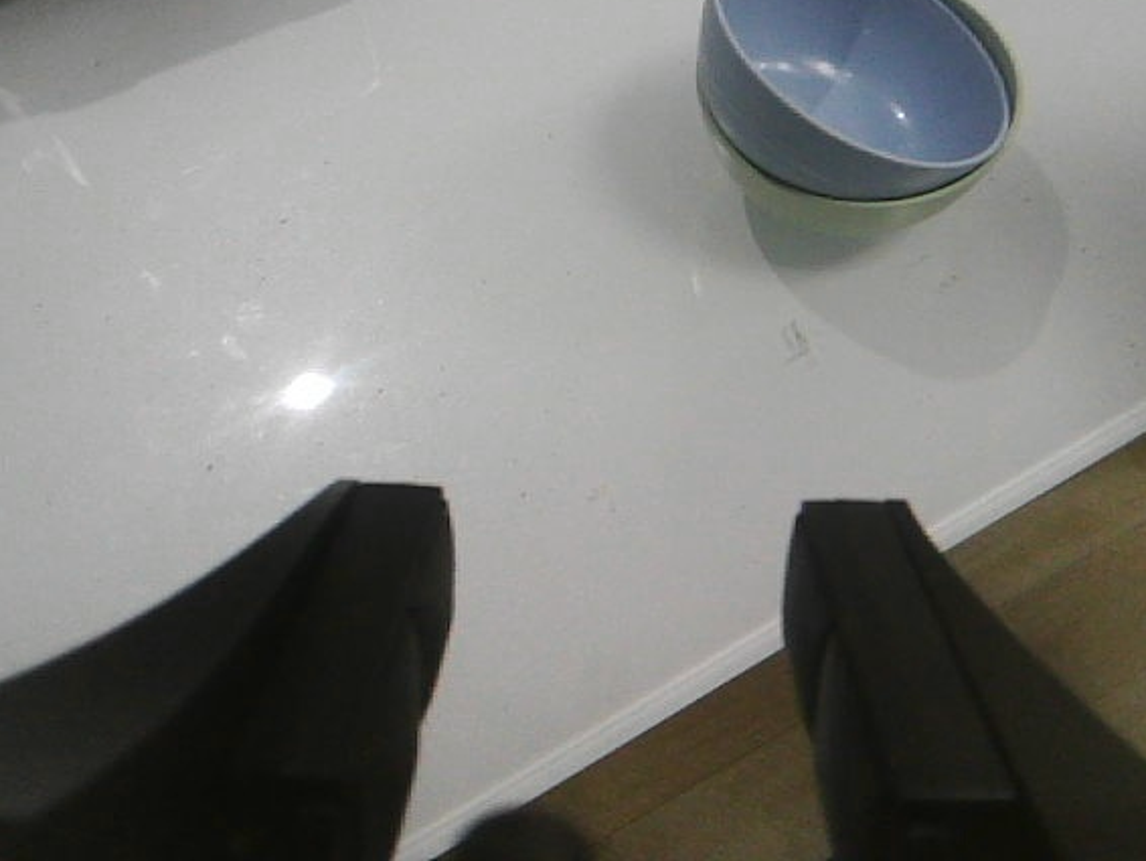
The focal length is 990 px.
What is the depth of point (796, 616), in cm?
11.0
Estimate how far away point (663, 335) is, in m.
0.42
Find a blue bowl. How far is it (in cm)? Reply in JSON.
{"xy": [845, 80], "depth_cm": 45.9}
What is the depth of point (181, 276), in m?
0.44
